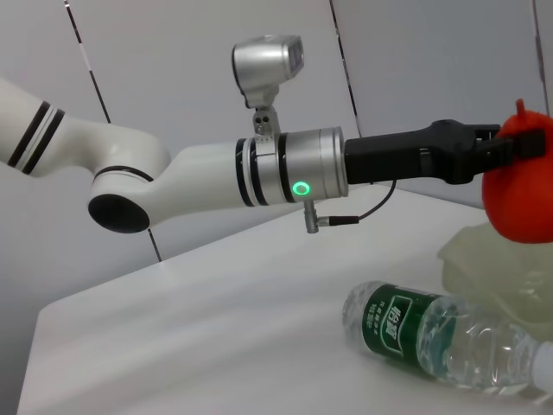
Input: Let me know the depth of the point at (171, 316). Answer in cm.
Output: 65.2 cm
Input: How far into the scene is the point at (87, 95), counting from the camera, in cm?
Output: 81.2 cm
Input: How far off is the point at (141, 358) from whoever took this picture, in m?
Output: 0.568 m
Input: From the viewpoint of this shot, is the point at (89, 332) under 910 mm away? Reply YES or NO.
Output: YES
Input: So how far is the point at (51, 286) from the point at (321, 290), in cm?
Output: 47.5 cm
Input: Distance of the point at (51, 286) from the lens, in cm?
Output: 84.1 cm
